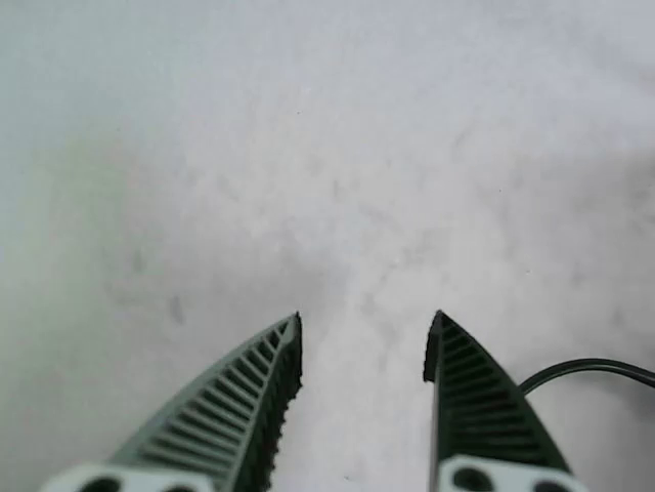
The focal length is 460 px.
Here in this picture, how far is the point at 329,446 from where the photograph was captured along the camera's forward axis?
0.172m

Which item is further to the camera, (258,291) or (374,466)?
(258,291)

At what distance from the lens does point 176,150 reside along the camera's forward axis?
0.213 m

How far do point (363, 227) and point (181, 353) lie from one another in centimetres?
9.0

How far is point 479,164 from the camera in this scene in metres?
0.200

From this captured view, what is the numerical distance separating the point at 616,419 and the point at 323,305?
4.52 inches

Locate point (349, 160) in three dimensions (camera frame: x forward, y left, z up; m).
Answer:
(0.205, -0.009, 0.038)

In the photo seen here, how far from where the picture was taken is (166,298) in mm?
193

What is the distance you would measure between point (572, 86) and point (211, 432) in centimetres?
20.7

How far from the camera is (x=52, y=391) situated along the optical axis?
0.186 metres

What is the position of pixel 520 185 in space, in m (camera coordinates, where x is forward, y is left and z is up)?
(0.196, -0.081, 0.026)

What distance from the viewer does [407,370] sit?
0.178 m

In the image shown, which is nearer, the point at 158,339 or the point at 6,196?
the point at 158,339

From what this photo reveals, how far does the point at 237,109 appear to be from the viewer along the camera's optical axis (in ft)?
0.711

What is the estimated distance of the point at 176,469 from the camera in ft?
0.256

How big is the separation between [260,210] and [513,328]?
0.374ft

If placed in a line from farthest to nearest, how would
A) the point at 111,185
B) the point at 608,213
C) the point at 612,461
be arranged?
1. the point at 111,185
2. the point at 608,213
3. the point at 612,461
